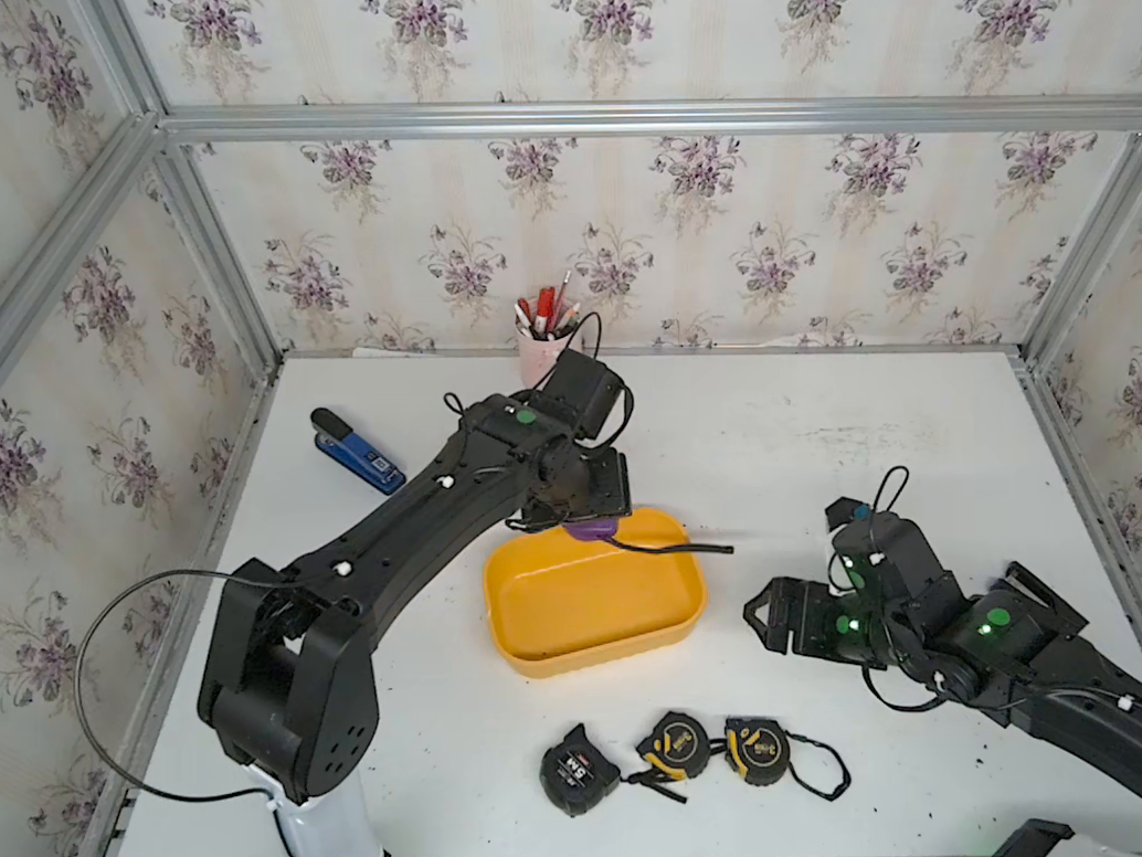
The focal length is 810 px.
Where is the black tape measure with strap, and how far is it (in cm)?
(577, 776), 80.0 cm
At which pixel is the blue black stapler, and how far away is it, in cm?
(335, 437), 106.8 cm
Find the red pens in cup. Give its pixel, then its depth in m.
(549, 319), 1.140 m
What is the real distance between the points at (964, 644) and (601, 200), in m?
0.744
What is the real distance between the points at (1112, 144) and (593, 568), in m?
0.845
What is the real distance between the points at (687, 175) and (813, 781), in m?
0.745
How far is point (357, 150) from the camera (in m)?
1.017
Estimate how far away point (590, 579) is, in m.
0.984
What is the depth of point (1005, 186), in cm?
107.1
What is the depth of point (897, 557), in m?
0.602
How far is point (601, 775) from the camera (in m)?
0.804
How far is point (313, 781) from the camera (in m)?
0.473
